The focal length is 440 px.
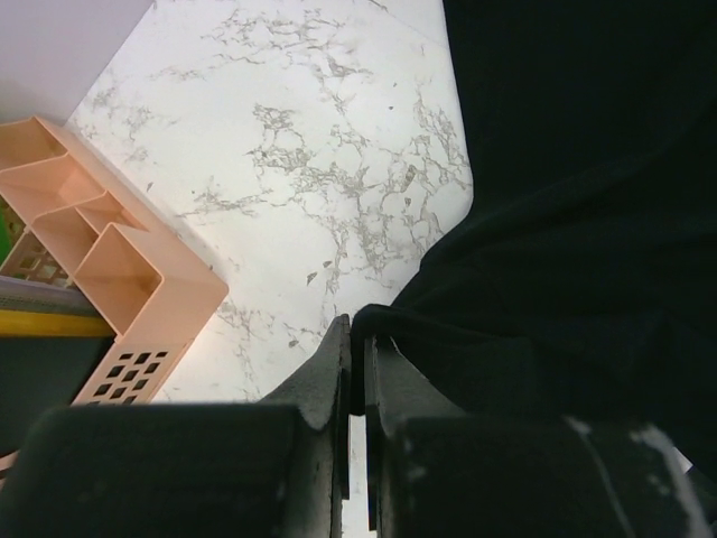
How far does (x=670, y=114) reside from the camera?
1.026 ft

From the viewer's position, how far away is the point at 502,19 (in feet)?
1.240

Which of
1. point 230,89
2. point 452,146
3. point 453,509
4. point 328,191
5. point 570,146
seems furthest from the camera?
point 230,89

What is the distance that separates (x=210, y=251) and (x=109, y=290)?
0.321 feet

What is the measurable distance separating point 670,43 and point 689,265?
0.175 metres

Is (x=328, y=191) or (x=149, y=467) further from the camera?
(x=328, y=191)

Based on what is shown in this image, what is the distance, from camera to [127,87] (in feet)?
1.700

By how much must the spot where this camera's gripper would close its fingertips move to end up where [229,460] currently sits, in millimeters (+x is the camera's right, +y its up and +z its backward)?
(-8, 5, 118)

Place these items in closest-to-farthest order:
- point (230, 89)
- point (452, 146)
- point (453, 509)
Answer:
1. point (453, 509)
2. point (452, 146)
3. point (230, 89)

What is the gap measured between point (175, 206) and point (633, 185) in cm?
42.5

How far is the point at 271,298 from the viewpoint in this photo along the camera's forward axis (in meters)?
0.418

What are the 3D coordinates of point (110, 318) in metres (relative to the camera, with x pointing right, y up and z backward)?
(-0.213, -0.040, -0.365)

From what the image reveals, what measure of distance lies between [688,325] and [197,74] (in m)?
0.513

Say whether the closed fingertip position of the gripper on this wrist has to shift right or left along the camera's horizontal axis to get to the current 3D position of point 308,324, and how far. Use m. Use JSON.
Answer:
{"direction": "left", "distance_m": 0.050}

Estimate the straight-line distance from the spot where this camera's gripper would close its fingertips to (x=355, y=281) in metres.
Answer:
0.245

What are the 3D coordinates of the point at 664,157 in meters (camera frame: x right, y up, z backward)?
(0.207, 0.078, -0.300)

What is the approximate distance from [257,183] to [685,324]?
1.230ft

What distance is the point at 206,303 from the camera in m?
0.417

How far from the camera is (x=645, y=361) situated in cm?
28.4

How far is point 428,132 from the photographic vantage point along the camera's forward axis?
0.391m

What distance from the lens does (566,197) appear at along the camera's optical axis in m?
0.309

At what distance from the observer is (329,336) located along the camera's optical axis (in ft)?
0.397

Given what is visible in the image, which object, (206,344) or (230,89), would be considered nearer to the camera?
(206,344)

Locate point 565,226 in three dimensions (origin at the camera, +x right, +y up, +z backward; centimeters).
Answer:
(13.7, 3.0, -30.0)

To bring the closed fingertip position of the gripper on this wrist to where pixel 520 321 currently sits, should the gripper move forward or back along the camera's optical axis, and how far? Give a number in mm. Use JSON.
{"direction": "forward", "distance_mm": 143}

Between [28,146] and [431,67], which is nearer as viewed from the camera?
[431,67]
